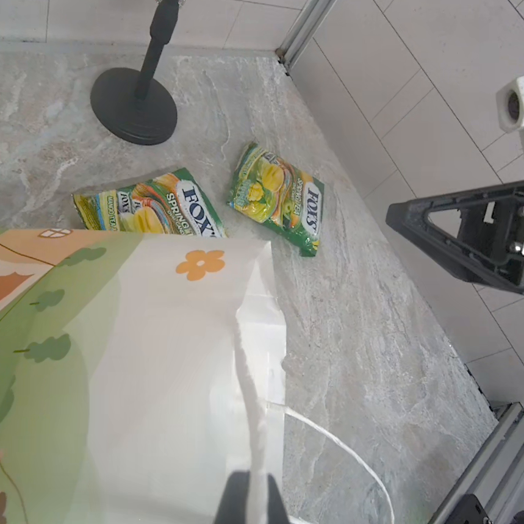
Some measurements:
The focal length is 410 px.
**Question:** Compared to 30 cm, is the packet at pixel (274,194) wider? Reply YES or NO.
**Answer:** NO

